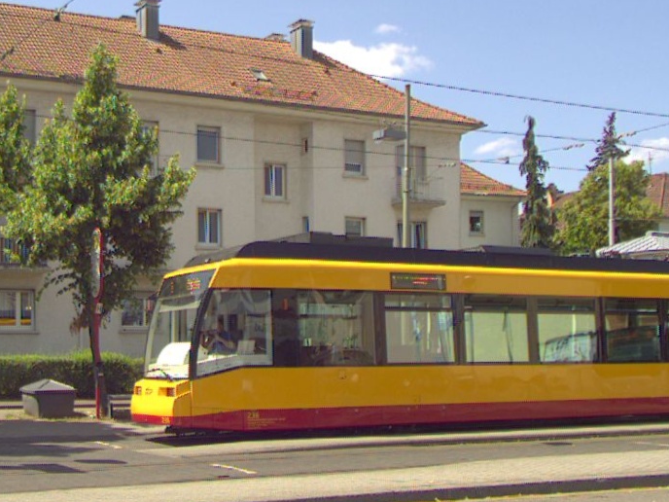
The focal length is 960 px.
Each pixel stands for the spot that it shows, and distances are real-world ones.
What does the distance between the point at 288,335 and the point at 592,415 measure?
711 cm

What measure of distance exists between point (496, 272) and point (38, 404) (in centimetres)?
919

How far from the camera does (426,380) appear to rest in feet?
58.1

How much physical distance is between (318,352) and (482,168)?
47.4m

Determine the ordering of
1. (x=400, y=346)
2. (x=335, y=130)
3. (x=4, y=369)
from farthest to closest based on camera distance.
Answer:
1. (x=335, y=130)
2. (x=4, y=369)
3. (x=400, y=346)

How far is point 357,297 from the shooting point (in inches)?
795

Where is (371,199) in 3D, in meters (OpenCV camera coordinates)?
(1.32, -1.91, 39.34)

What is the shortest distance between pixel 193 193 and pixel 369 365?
18792 millimetres

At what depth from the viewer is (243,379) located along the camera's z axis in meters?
15.6

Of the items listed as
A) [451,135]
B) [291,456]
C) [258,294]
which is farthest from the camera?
[451,135]

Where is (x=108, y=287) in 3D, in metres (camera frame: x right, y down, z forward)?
(-4.88, 0.72, 20.45)

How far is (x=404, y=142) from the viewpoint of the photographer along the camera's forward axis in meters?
40.7

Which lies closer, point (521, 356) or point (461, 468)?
point (461, 468)

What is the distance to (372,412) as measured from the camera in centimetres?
1696

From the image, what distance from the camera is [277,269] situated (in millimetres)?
16145

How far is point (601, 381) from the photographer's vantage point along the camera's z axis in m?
20.3

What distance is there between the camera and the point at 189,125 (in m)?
34.6

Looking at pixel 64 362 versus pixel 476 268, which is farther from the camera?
pixel 64 362

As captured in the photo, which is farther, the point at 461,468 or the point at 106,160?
the point at 106,160

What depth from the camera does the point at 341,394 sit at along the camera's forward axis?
652 inches

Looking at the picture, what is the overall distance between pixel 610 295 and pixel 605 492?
15.1m

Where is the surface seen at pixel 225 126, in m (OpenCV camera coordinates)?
(-4.03, -4.38, 35.54)

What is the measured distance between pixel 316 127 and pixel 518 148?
2512 cm
